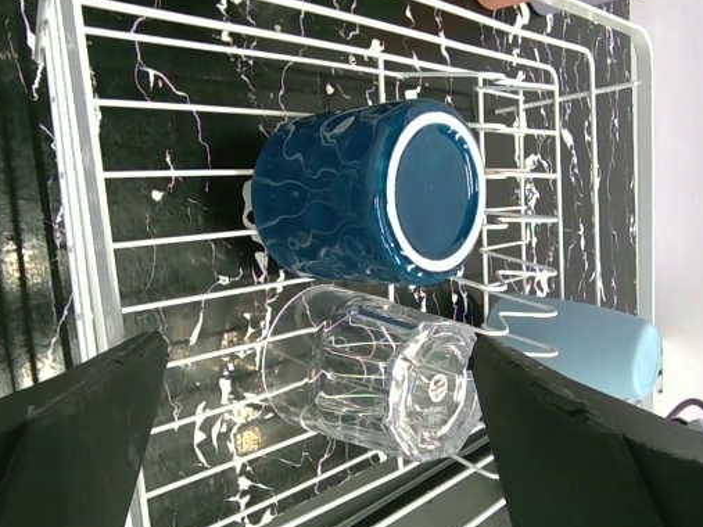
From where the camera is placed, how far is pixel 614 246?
25.87 inches

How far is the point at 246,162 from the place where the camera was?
30.1 cm

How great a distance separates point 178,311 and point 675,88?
70.8 centimetres

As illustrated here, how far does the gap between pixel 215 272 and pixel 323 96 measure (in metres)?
0.13

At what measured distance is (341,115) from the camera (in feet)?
0.82

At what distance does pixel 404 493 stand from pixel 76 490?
0.34 metres

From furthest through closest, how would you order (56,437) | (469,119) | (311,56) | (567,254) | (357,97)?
(567,254)
(469,119)
(357,97)
(311,56)
(56,437)

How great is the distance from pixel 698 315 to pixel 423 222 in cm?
66.0

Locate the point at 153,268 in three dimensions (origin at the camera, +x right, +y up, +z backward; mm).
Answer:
(-99, -2, -265)

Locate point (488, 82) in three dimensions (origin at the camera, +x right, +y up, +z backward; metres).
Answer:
(0.115, 0.153, -0.464)

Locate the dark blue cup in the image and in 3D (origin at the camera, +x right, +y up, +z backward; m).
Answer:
[365, 194], at (0.005, 0.028, -0.220)

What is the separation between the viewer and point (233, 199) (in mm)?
296

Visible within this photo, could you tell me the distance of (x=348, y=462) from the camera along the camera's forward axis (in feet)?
1.17

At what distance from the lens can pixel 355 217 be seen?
0.742 ft

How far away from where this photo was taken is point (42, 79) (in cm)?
22.8

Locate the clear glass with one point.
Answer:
[386, 382]

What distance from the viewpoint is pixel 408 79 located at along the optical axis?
39.4 cm

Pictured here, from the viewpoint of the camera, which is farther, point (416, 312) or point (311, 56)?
point (311, 56)

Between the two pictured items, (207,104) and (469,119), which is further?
(469,119)
